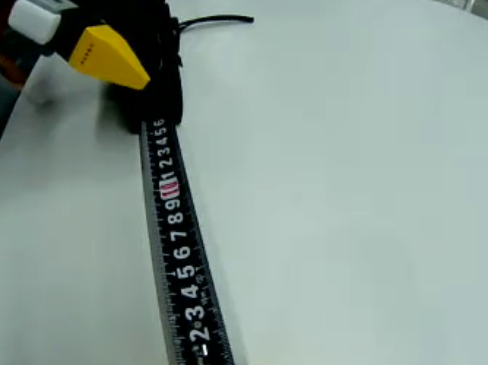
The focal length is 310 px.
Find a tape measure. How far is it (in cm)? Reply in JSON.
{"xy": [195, 324], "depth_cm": 12.5}
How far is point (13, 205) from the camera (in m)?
0.185
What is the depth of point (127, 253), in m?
0.161
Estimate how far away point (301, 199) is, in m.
0.172
